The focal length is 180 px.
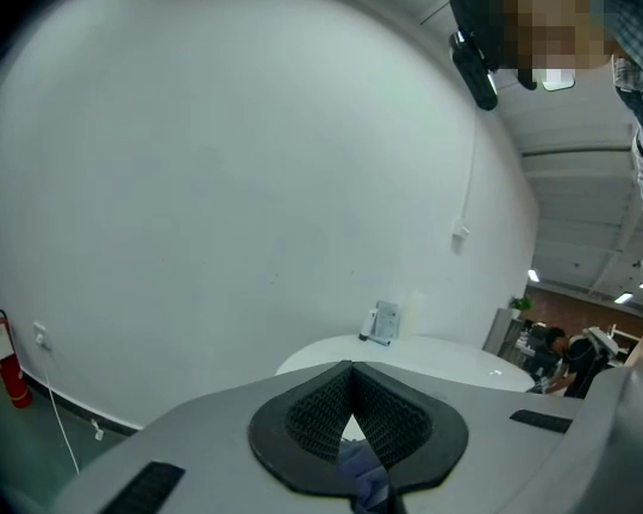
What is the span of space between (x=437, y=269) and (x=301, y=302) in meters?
0.64

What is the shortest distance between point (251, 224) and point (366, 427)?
50.9 cm

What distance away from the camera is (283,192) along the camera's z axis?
1.675ft

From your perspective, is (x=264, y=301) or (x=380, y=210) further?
(x=380, y=210)

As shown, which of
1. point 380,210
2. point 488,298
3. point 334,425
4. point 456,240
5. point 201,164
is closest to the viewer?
point 334,425

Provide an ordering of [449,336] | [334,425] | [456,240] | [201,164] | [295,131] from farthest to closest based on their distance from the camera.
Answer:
[449,336] > [456,240] > [295,131] > [201,164] > [334,425]

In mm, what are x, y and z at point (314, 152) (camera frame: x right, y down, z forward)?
(-26, -319, 520)

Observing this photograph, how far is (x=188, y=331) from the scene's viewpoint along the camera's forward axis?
1.500 ft

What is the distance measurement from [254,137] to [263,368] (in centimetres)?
71.2

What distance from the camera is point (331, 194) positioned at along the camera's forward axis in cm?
55.4

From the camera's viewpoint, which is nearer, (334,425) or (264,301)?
(334,425)

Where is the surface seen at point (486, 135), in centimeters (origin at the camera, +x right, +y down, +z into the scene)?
(102.1, -83.5, 76.8)

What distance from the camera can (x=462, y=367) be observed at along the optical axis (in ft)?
1.55

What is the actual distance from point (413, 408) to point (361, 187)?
24.15 inches

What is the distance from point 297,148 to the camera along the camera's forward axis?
1.648 ft

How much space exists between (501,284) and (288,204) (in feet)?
5.43

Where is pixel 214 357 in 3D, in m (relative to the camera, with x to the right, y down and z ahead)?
(-0.346, 0.307, 0.485)

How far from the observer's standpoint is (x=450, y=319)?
0.82 metres

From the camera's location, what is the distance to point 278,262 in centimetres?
52.9

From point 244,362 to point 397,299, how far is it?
61.4cm

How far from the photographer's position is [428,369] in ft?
1.42

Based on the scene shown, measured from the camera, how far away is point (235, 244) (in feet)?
1.59

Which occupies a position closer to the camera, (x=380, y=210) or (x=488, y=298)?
(x=380, y=210)
